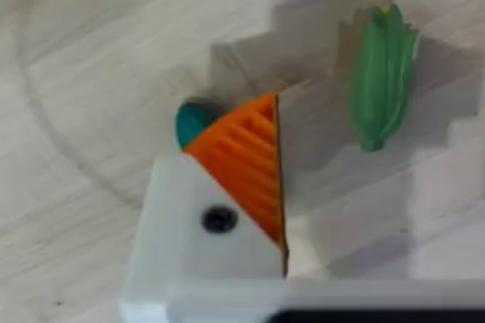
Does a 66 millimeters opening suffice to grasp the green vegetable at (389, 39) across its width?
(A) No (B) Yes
B

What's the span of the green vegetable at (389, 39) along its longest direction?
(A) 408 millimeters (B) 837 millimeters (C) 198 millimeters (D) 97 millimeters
D

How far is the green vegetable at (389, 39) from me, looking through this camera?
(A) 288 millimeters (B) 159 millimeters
A

